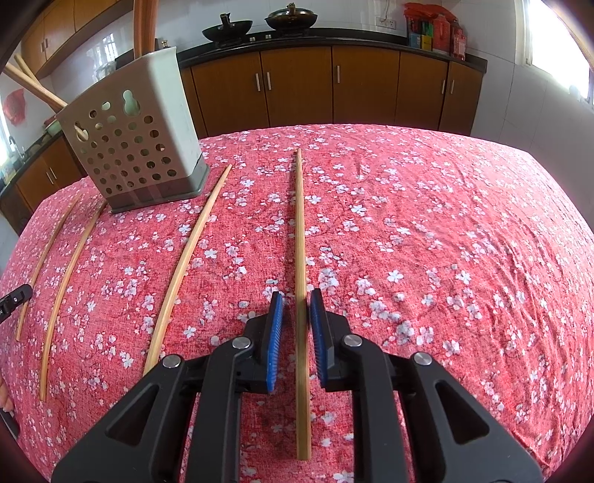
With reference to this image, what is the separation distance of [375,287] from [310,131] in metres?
0.23

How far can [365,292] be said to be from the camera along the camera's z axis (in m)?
0.13

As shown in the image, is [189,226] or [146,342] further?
[189,226]

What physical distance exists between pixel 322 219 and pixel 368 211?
0.04 meters

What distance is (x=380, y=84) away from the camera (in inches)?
40.91

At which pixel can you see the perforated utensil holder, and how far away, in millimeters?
[134,149], 154 millimeters

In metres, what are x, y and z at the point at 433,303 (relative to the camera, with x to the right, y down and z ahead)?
(0.084, 0.038, 0.120)

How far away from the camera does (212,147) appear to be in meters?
0.27

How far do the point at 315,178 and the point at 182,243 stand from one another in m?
0.13

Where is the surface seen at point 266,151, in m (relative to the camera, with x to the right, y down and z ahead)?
(-0.034, -0.103, 0.248)

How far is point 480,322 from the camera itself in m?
0.10

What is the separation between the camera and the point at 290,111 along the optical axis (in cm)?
115.1

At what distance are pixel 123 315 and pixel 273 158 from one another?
0.684 feet

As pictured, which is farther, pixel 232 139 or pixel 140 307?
pixel 232 139

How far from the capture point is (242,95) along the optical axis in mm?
1038

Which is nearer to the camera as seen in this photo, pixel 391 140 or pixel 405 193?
pixel 405 193

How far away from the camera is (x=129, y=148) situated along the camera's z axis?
0.15 metres

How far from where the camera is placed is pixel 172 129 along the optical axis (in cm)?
15.1
